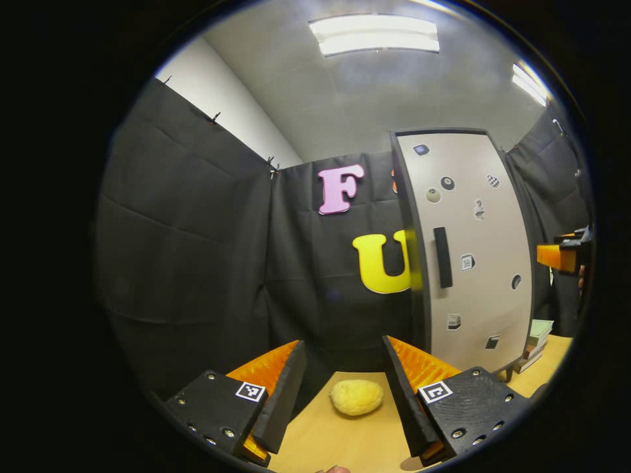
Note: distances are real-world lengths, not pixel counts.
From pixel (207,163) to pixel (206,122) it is 0.54 meters.
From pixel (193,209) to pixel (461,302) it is 1.75 meters.
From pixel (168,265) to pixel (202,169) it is 0.91 meters.
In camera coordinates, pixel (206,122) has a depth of 1.51 meters.
